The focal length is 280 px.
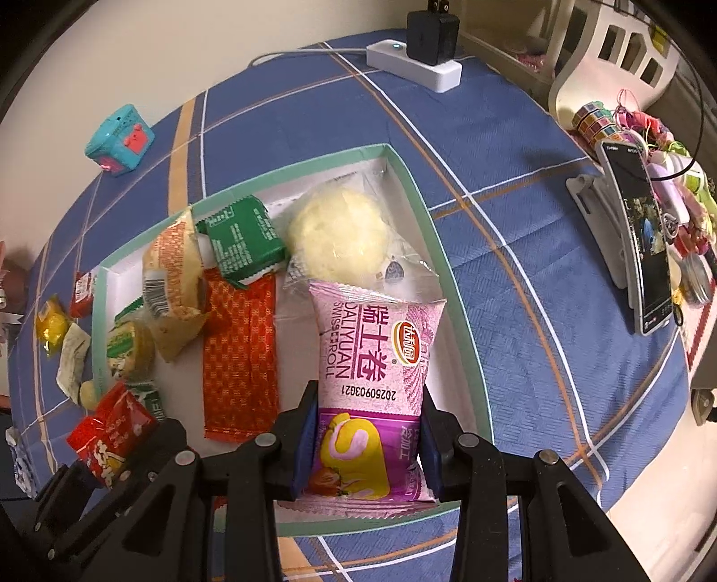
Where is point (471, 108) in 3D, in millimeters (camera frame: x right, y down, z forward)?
(113, -216, 210)

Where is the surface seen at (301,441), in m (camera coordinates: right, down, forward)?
(-0.020, 0.041, 0.080)

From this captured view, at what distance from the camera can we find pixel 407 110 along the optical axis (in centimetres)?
21.3

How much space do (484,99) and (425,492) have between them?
13.80 inches

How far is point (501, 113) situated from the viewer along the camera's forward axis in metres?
0.207

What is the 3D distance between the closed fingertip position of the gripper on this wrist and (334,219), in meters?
0.088

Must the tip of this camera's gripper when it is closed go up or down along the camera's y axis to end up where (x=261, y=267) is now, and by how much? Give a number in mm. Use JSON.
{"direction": "up", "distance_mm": 64}

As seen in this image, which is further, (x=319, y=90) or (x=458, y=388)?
(x=319, y=90)

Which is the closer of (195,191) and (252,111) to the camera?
(195,191)

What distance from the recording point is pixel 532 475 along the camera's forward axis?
62 millimetres

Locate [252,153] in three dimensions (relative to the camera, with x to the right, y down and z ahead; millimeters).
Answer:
(-105, -153, 212)

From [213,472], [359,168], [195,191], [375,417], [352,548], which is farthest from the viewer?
[195,191]

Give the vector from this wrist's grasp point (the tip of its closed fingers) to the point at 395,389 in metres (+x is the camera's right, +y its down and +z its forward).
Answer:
(0.010, -0.010, -0.035)

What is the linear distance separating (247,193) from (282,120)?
0.117 metres

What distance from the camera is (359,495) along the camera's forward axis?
0.085 m

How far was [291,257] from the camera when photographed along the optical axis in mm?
147

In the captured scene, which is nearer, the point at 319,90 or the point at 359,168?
the point at 359,168

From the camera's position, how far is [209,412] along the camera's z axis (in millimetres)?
154

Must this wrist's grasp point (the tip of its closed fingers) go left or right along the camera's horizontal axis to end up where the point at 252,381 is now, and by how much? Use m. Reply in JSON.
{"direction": "left", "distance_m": 0.068}

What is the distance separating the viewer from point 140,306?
0.565 ft

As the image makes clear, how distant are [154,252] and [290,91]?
24.4 centimetres

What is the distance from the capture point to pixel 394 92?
0.727ft

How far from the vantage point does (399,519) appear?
11.7cm

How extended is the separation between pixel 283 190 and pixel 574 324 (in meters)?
0.237

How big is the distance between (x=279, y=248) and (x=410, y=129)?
17.0 cm

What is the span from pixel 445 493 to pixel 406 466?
2.6 centimetres

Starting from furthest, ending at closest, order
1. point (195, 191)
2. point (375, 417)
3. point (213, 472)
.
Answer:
point (195, 191) → point (375, 417) → point (213, 472)
